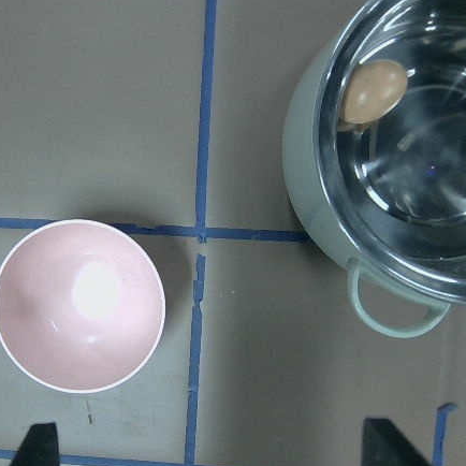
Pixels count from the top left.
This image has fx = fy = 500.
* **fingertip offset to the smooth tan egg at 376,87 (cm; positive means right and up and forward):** [15, 16, 24]
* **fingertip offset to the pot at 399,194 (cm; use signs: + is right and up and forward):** [18, 8, 26]
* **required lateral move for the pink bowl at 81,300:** left
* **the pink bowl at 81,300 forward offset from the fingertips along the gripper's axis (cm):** 32
